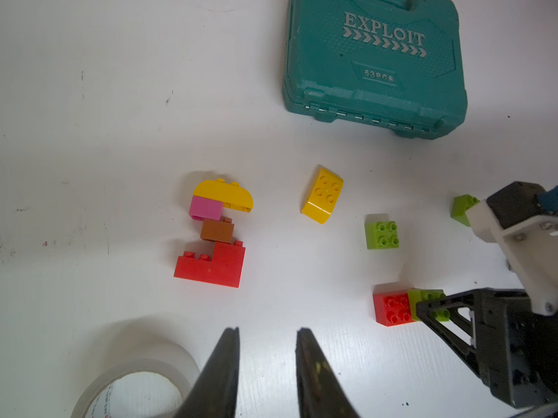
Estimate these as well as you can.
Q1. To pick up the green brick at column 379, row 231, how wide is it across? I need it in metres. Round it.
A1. 0.04 metres.

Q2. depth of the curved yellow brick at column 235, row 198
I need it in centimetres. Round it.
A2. 25 centimetres.

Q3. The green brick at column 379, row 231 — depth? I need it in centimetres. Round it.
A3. 28 centimetres.

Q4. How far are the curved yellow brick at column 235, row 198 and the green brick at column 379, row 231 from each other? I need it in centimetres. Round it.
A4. 18 centimetres.

